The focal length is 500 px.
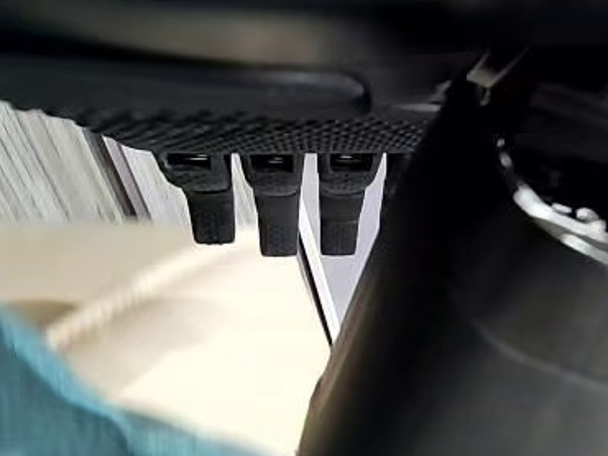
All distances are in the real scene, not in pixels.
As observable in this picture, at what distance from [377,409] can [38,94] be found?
63 millimetres

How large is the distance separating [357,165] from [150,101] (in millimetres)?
81

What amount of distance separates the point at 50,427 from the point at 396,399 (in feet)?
0.25

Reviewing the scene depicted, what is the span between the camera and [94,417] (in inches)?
4.32

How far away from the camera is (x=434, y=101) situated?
0.07m

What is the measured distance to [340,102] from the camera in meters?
0.07

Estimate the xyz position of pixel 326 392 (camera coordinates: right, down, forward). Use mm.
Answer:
(4, 28, 87)

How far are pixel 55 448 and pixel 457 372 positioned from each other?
3.35 inches

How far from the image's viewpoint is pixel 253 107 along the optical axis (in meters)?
0.07

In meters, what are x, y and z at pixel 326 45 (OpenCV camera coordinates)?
(0.003, -0.021, 0.055)

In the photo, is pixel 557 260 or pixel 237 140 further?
pixel 237 140

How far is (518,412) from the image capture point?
0.198ft

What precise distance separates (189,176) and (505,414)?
0.10 metres

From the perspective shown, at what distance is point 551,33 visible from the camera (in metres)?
0.05

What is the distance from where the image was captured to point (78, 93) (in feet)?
0.21

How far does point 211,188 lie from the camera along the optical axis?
0.468ft

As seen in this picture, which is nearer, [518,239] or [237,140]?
[518,239]

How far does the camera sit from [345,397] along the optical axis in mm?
80

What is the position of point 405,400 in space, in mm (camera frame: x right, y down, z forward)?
(14, 24, 69)
